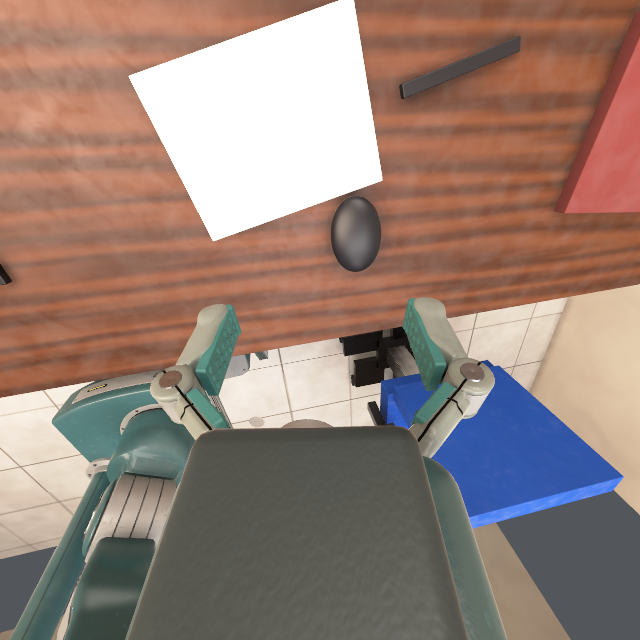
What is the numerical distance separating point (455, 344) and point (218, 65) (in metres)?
0.466

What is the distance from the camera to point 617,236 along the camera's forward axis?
0.623 metres

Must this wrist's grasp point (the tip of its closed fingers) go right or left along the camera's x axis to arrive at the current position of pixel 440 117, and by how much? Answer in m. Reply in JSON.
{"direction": "right", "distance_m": 0.188}

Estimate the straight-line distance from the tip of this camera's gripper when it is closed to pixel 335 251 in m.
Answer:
0.400

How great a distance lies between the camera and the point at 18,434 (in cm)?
155.4

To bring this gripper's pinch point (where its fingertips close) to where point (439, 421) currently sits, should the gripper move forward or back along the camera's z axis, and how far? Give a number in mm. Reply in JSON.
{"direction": "back", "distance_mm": 45}

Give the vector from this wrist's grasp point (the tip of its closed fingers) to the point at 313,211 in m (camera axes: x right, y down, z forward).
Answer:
(-0.011, -0.181, 0.361)

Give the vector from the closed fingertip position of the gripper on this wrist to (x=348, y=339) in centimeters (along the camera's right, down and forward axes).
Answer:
(15.6, 11.0, 144.2)

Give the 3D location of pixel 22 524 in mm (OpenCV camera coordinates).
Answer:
(-2007, 1380, 1922)

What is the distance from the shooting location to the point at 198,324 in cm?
10.8

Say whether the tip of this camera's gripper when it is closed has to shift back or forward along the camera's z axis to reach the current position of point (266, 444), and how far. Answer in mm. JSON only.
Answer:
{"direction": "back", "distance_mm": 82}

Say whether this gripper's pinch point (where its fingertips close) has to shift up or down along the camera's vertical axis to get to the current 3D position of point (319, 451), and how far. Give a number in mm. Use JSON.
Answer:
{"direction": "down", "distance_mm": 20}

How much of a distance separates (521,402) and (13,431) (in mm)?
2431

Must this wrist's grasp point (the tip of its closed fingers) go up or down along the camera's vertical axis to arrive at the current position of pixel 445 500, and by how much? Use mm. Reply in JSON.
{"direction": "down", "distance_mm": 35}

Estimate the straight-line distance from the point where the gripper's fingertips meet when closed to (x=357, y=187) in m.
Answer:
0.417

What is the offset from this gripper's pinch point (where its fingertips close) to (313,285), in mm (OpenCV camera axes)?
(-13, -64, 430)

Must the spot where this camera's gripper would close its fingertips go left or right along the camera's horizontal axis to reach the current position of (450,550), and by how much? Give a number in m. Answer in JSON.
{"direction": "right", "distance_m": 0.021}

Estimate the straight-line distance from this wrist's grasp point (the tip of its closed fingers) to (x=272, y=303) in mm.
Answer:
444

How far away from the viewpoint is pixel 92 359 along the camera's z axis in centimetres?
54.3

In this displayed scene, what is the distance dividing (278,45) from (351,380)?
162.2 centimetres
